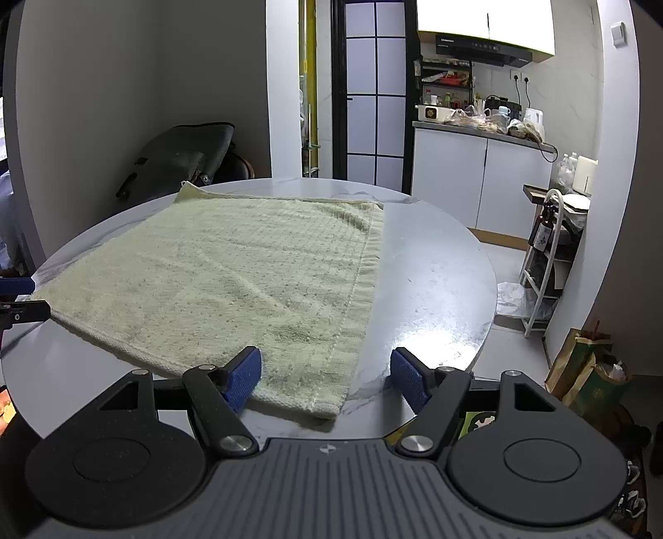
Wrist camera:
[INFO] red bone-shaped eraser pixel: Red bone-shaped eraser not visible.
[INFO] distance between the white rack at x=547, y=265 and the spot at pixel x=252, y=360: 127 centimeters.
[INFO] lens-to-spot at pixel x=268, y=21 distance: 69 centimeters.
